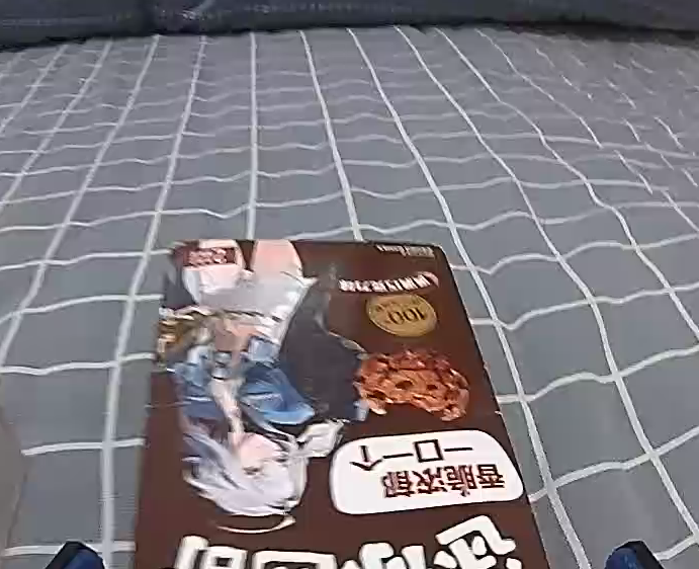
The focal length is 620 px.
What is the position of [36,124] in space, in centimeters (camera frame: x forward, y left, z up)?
(42.5, 23.6, 13.0)

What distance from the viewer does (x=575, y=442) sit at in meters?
0.204

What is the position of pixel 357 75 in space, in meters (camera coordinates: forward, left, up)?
(0.509, -0.006, 0.178)

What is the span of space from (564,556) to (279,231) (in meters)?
0.196

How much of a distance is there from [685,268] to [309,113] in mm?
270

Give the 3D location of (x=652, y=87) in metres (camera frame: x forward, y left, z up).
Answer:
(0.585, -0.316, 0.219)

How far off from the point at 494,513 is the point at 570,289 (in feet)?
0.537

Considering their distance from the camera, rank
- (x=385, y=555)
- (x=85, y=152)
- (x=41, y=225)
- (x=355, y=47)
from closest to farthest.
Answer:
1. (x=385, y=555)
2. (x=41, y=225)
3. (x=85, y=152)
4. (x=355, y=47)

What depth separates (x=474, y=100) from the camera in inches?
18.65

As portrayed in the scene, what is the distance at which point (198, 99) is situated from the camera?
457mm

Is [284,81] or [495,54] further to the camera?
[495,54]

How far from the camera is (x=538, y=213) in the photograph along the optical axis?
0.326m

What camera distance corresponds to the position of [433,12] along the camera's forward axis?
0.641 metres

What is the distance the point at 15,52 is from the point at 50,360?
51.0 centimetres

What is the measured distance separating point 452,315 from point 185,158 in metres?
0.244

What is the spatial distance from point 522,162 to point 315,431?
0.941ft

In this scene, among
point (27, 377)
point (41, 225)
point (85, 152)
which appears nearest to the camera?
point (27, 377)

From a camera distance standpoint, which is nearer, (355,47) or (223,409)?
(223,409)

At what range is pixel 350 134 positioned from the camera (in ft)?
1.317

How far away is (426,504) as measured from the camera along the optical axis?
0.429 ft

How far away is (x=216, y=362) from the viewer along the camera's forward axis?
0.160 meters

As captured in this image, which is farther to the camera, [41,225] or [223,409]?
[41,225]

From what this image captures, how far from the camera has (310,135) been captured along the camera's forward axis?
0.399m
